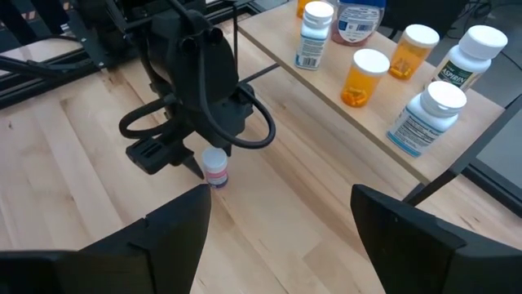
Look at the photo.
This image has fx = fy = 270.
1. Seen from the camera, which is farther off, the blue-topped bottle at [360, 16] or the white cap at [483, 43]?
blue-topped bottle
